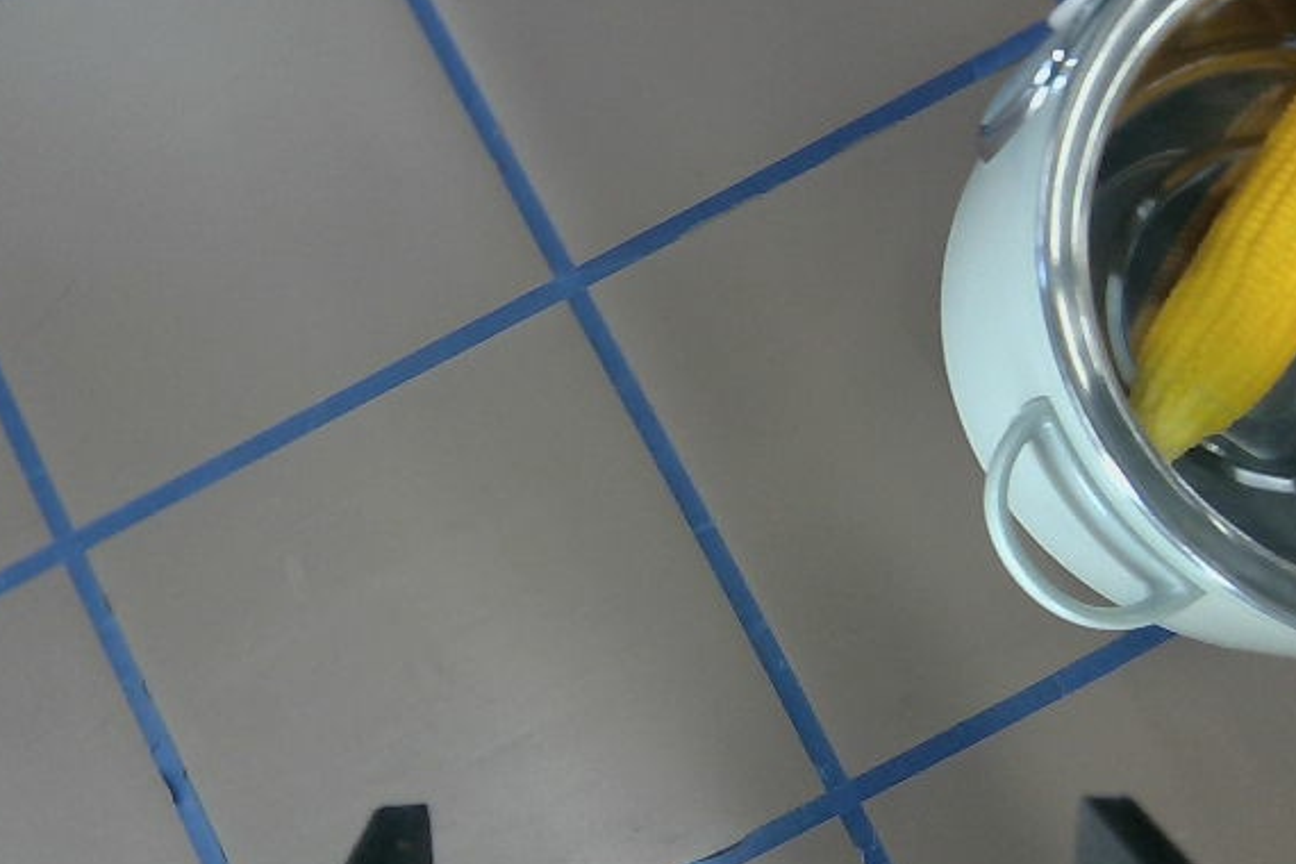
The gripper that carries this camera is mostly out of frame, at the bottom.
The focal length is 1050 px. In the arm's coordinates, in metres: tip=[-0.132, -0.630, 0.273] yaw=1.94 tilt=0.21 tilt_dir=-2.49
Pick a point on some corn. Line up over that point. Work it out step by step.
Corn: at (1290, 244)
Where the gripper would land: (735, 649)
Error right in the picture ≈ 0.182 m
Error up in the picture ≈ 0.138 m
Picture right, in the arm's axes = (cos(yaw), sin(yaw)) = (cos(1.94), sin(1.94)) = (-0.361, 0.933)
Picture up, in the arm's axes = (-sin(yaw), cos(yaw)) = (-0.933, -0.361)
Move = error right × picture right + error up × picture up = 0.182 × (-0.361, 0.933) + 0.138 × (-0.933, -0.361) = (-0.194, 0.120) m
Goal = tip + move = (-0.132, -0.630) + (-0.194, 0.120) = (-0.326, -0.510) m
Length of the move = √((-0.194)² + 0.120²) = 0.228 m
Lined up to begin with (within 0.02 m)? 0.228 ≥ 0.02, so no
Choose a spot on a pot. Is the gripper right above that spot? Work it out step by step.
Pot: at (1244, 544)
Where the gripper would land: (735, 649)
Error right in the picture ≈ 0.141 m
Error up in the picture ≈ 0.041 m
Picture right, in the arm's axes = (cos(yaw), sin(yaw)) = (cos(1.94), sin(1.94)) = (-0.361, 0.933)
Picture up, in the arm's axes = (-sin(yaw), cos(yaw)) = (-0.933, -0.361)
Move = error right × picture right + error up × picture up = 0.141 × (-0.361, 0.933) + 0.041 × (-0.933, -0.361) = (-0.089, 0.117) m
Goal = tip + move = (-0.132, -0.630) + (-0.089, 0.117) = (-0.221, -0.513) m
Length of the move = √((-0.089)² + 0.117²) = 0.147 m
Lined up (within 0.02 m)? 0.147 ≥ 0.02, so no
